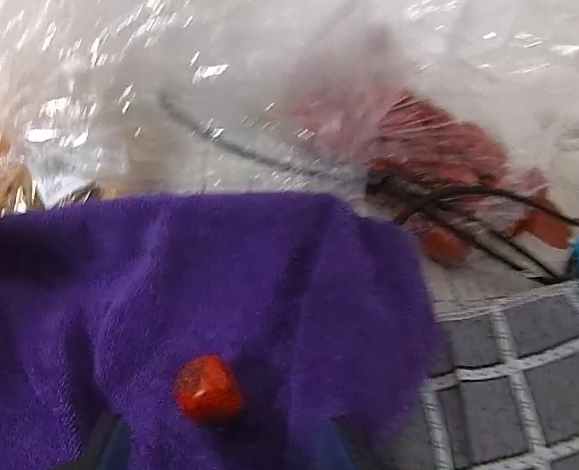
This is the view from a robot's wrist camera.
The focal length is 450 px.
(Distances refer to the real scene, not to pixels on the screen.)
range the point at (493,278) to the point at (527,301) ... 21 mm
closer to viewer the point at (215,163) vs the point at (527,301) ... the point at (527,301)
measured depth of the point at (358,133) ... 196 mm
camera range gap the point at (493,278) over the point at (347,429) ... 92 mm
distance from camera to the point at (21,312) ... 177 mm
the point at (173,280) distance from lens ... 174 mm
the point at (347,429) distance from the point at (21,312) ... 159 mm
